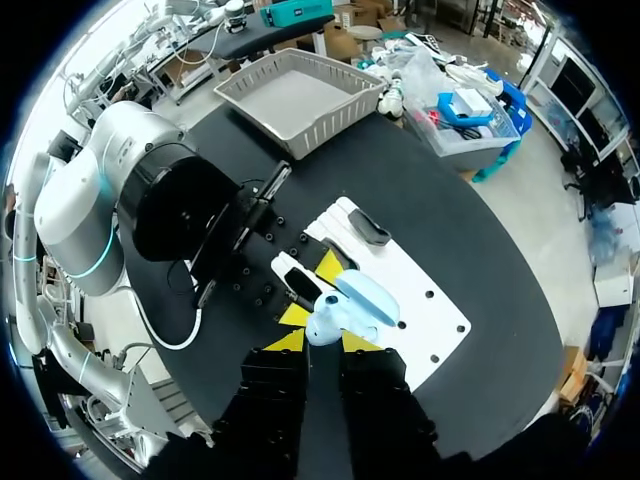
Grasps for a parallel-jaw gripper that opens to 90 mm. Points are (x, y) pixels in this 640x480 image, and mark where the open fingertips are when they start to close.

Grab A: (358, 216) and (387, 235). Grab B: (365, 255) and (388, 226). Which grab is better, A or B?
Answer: B

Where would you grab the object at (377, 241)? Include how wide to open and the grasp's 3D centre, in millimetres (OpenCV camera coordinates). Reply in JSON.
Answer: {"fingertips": [[356, 244], [377, 220]], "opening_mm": 48, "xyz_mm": [62, -28, 302]}

